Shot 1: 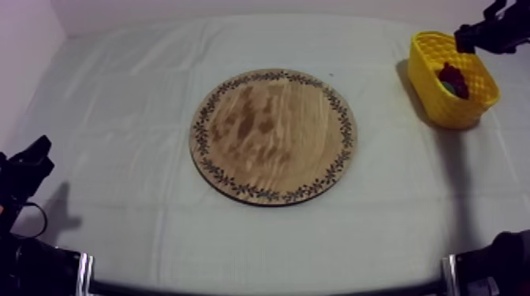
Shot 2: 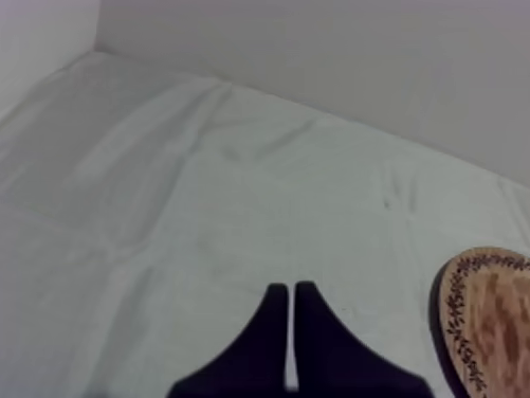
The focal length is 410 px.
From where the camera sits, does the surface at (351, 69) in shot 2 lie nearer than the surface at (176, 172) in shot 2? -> No
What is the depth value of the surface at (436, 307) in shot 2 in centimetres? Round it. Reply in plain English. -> The depth at the surface at (436, 307) in shot 2 is 37 cm.
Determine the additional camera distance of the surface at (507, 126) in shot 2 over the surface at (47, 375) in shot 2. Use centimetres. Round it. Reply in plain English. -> Seen from the camera, the surface at (507, 126) in shot 2 lies further off than the surface at (47, 375) in shot 2 by about 37 cm.
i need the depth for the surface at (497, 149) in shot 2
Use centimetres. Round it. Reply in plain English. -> From where the picture was taken, the surface at (497, 149) in shot 2 is about 64 cm away.
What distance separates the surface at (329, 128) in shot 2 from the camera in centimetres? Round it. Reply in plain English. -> The distance from the camera to the surface at (329, 128) in shot 2 is 61 cm.
